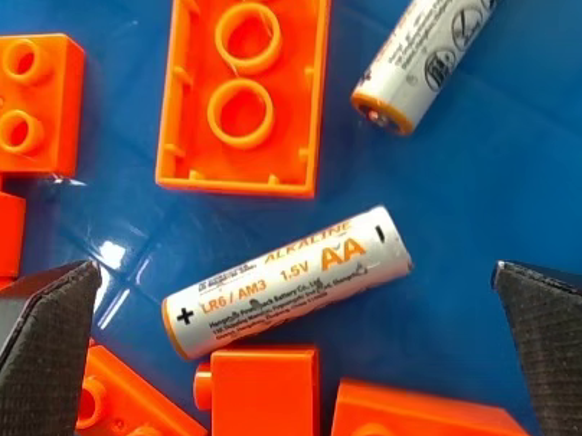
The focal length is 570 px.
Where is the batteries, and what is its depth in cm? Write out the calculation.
Pixel: (284, 279)
Endpoints: (169, 333), (400, 236)
Apparent span = sqrt((400 - 169)**2 + (333 - 236)**2) = 251 px
Physical span ~ 5.1 cm
Depth = focal length * physical span / apparent span = 570 * 5.1 / 251 = 11.6 cm
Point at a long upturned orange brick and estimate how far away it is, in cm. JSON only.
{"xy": [244, 43], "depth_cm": 11.9}
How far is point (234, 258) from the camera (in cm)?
13.0
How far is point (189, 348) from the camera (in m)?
0.120
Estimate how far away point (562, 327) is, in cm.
8.2
